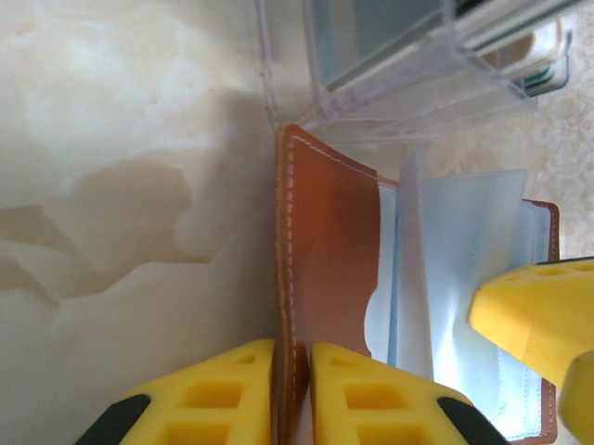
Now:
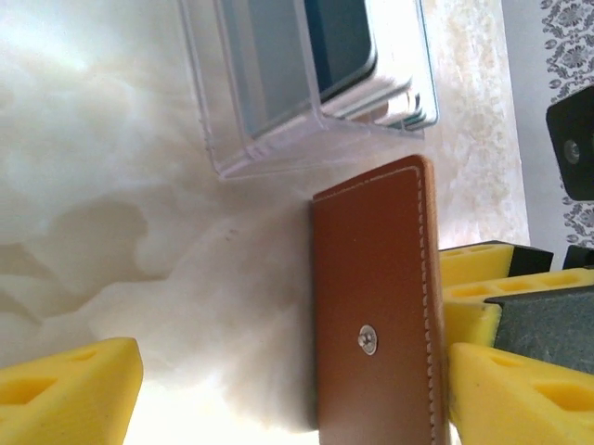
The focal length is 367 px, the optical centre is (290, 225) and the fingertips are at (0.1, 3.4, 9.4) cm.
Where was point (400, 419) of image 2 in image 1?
out of view
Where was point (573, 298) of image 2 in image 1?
out of view
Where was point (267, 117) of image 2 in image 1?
[358, 54]
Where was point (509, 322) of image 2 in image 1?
out of view
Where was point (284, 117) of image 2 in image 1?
[385, 49]
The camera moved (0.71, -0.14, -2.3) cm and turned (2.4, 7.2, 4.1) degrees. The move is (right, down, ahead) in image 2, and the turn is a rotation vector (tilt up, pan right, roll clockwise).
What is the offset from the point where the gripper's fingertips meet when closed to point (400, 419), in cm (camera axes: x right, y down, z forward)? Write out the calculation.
Match in image 1: out of view, so can't triangulate
Depth by eye ≈ 10.6 cm
Right of the camera = (x - centre x) · depth / focal length = (400 - 290) · 10.6 / 367 = 3.2 cm
Down from the camera = (y - centre y) · depth / focal length = (419 - 225) · 10.6 / 367 = 5.6 cm
Offset = (right, down, depth) - fingertips = (3.2, 5.6, 10.6) - (0.1, 3.4, 9.4) = (3.1, 2.2, 1.2) cm
Is that point where the fingertips would close? no
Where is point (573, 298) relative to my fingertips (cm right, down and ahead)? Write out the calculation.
Match in image 1: out of view, so can't triangulate
Depth by eye ≈ 8.7 cm
Right of the camera = (x - centre x) · depth / focal length = (573 - 290) · 8.7 / 367 = 6.7 cm
Down from the camera = (y - centre y) · depth / focal length = (298 - 225) · 8.7 / 367 = 1.7 cm
Offset = (right, down, depth) - fingertips = (6.7, 1.7, 8.7) - (0.1, 3.4, 9.4) = (6.6, -1.7, -0.7) cm
Is that point where the fingertips would close? no
